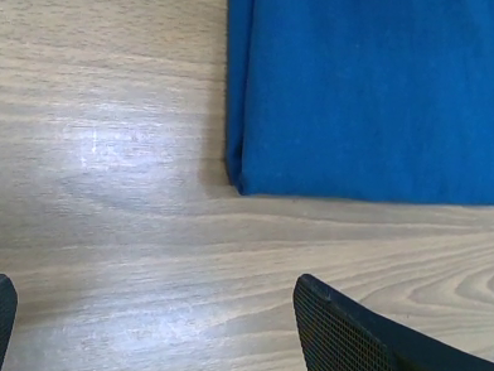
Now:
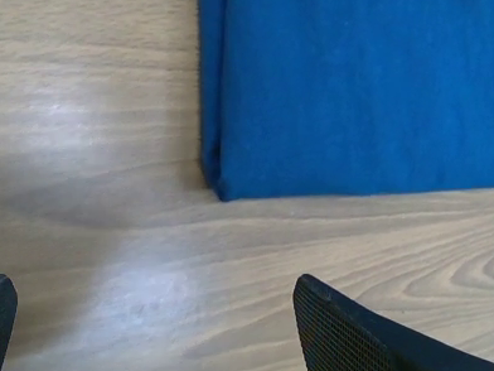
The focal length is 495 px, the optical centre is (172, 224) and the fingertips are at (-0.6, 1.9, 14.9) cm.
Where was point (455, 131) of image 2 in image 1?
[457, 149]
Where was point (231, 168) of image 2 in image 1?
[251, 165]
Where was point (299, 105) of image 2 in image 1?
[313, 114]
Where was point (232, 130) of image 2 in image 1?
[252, 131]
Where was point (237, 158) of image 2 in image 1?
[256, 156]
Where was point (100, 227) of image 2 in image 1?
[132, 211]
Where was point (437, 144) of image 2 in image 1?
[440, 159]
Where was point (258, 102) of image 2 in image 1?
[277, 109]
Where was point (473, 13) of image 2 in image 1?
[473, 45]
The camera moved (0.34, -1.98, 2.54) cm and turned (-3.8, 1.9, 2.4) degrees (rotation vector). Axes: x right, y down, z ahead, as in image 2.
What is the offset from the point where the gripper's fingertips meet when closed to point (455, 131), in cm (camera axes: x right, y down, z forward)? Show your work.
Same point in image 1: (457, 149)
Lens distortion: small
With the camera's turn undone = (457, 149) rotated by (3.8, -1.9, -2.4) degrees = (435, 105)
Shift in y = 105 - 131 = -26 px
Pixels from centre = 105 - 224 = -119 px
Depth = (focal length * move down - pixels from centre * move ahead) / shift = (495 * (-1.98) - (-119) * 2.54) / (-26) = (-980.1 - (-302.26)) / (-26) = -677.84 / (-26) = 26.1 cm
Right of the camera ~ 15.1 cm
Down from the camera ~ -4.9 cm
From the fingertips = (right, down, depth) - fingertips = (15.1, -4.9, 26.1) - (-0.6, 1.9, 14.9) = (15.7, -6.8, 11.2) cm
Between the fingers? no
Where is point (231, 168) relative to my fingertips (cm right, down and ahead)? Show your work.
Same point in image 1: (251, 165)
Lens distortion: small
With the camera's turn undone = (251, 165) rotated by (3.8, -1.9, -2.4) degrees = (232, 129)
Shift in y = 129 - 168 = -39 px
Pixels from centre = 129 - 224 = -95 px
Depth = (focal length * move down - pixels from centre * move ahead) / shift = (495 * (-1.98) - (-95) * 2.54) / (-39) = (-980.1 - (-241.3)) / (-39) = -738.8 / (-39) = 18.9 cm
Right of the camera = (x - centre x) * depth / focal length = (231 - 172) * 18.9 / 495 = 2.3 cm
Down from the camera = (y - centre y) * depth / focal length = (168 - 224) * 18.9 / 495 = -2.1 cm
From the fingertips = (right, down, depth) - fingertips = (2.3, -2.1, 18.9) - (-0.6, 1.9, 14.9) = (2.9, -4.0, 4.0) cm
Between the fingers? no
